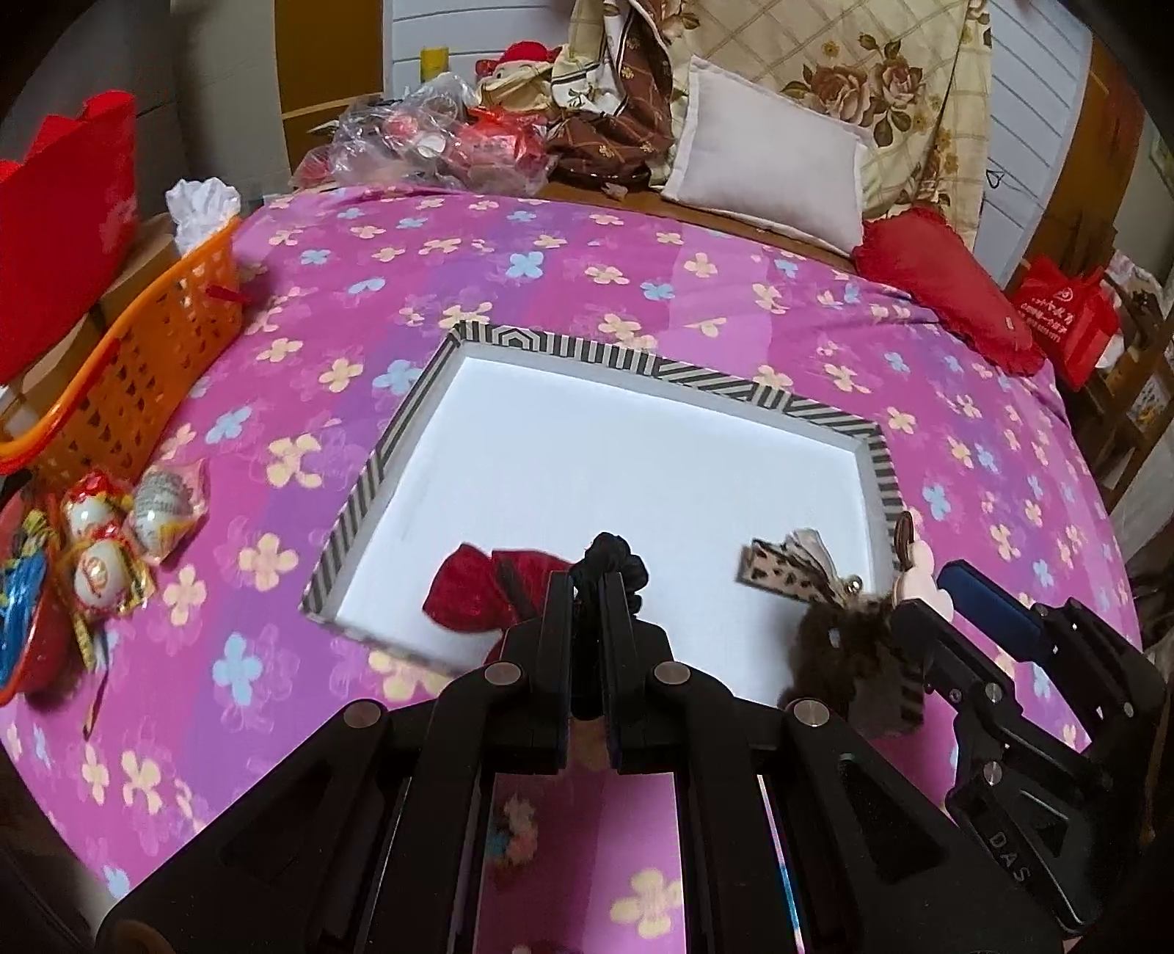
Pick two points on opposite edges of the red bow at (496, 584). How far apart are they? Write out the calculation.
True size ≈ 4.0 cm
Endpoints: (491, 630), (500, 550)
Size in pixels = √((500 − 491)² + (630 − 550)²) = 81 px
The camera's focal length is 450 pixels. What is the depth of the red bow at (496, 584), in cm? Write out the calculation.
Distance from the camera = focal length × true size ÷ size in pixels = 450 × 4.0 ÷ 81 = 22.2 cm
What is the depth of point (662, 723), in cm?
7.0
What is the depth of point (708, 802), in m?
0.049
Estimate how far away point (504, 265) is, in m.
0.419
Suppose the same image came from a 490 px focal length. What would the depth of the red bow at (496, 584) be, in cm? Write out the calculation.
Distance from the camera = focal length × true size ÷ size in pixels = 490 × 4.0 ÷ 81 = 24.2 cm
